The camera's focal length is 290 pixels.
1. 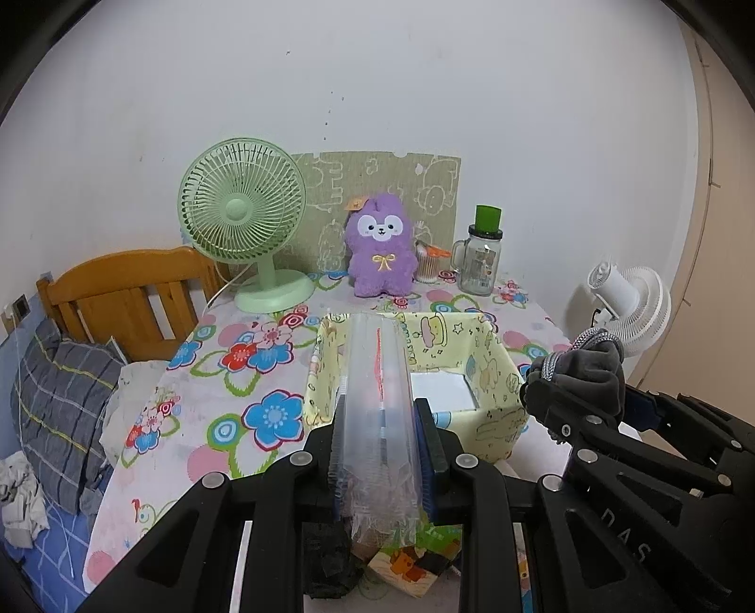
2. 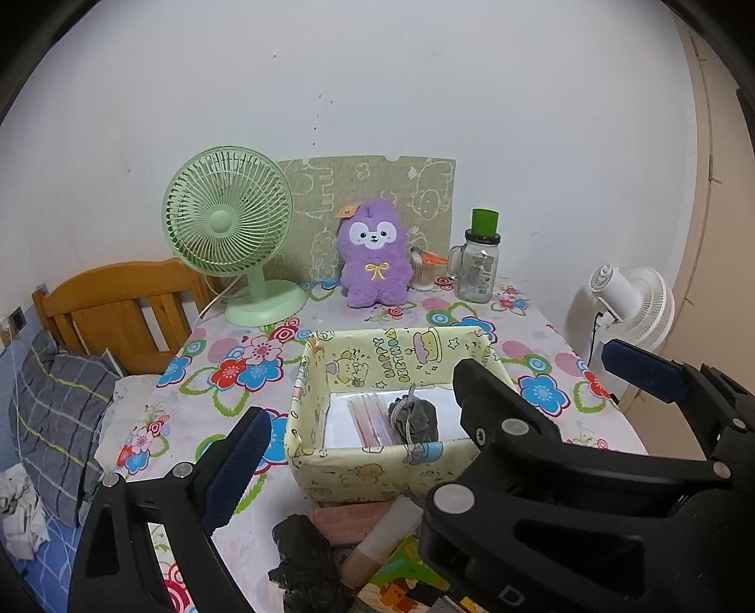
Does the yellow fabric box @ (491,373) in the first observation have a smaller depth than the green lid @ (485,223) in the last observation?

Yes.

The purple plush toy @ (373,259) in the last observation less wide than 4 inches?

No.

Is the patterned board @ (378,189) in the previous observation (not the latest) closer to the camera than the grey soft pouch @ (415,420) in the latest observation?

No.

